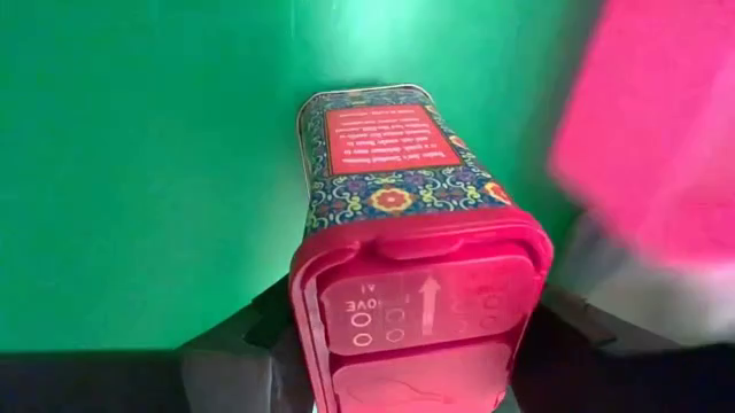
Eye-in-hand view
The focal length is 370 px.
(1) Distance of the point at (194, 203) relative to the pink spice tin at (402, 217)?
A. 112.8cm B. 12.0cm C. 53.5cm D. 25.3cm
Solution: B. 12.0cm
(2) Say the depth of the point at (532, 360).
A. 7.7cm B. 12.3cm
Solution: A. 7.7cm
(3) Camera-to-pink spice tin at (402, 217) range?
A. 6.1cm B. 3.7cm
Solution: A. 6.1cm
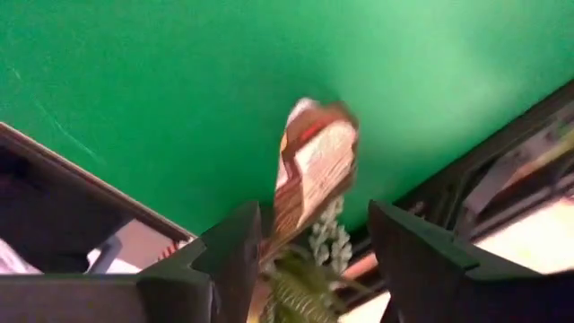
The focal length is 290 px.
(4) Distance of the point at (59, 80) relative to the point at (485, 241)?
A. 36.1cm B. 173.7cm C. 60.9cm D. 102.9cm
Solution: A. 36.1cm
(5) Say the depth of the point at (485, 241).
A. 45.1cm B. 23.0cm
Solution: B. 23.0cm
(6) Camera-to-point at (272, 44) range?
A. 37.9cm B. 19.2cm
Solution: B. 19.2cm
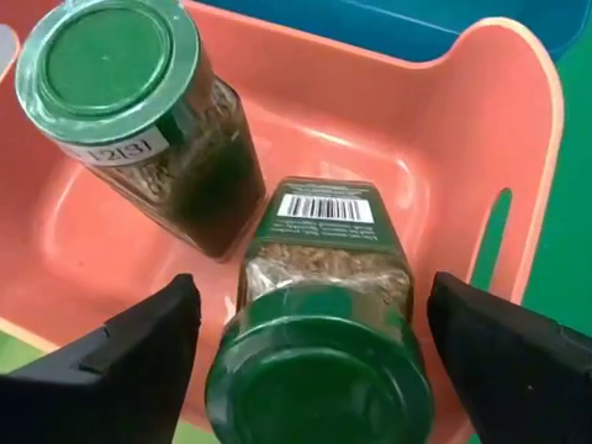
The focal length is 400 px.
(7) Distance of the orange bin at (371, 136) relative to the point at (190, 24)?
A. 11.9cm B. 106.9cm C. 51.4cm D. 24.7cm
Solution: A. 11.9cm
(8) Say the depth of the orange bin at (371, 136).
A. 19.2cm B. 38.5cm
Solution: A. 19.2cm
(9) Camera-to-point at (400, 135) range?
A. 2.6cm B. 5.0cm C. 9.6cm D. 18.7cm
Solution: D. 18.7cm
